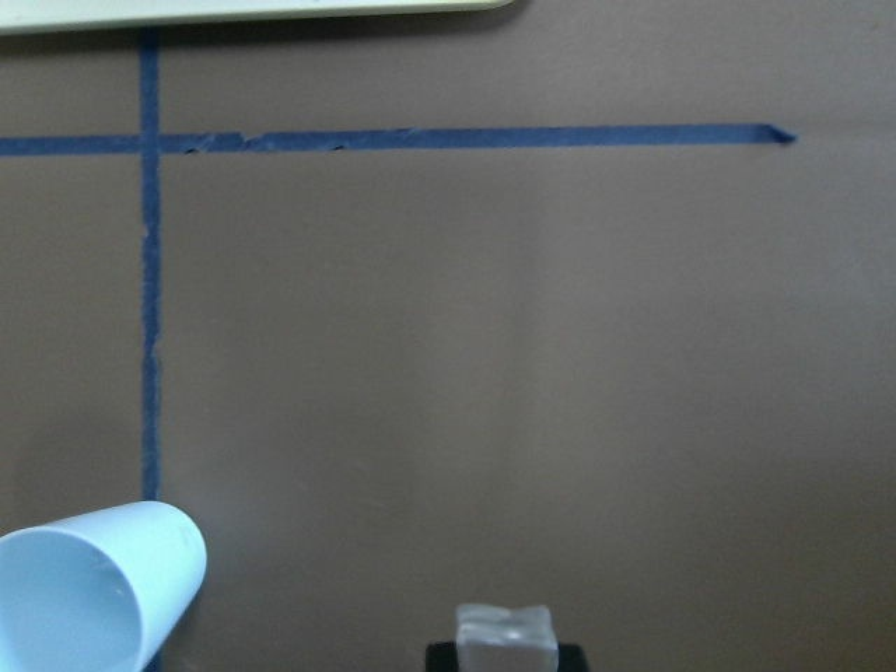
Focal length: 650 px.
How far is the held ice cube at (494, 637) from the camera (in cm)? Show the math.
Actual size ≈ 2.5 cm
Opposite edges: (455, 637), (556, 637)
Apparent size = 556 - 455 = 101 px
Distance = focal length * actual size / apparent size = 650 * 2.5 / 101 = 16.1 cm
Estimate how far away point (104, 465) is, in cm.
33.1
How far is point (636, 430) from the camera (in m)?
0.320
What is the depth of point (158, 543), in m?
0.283
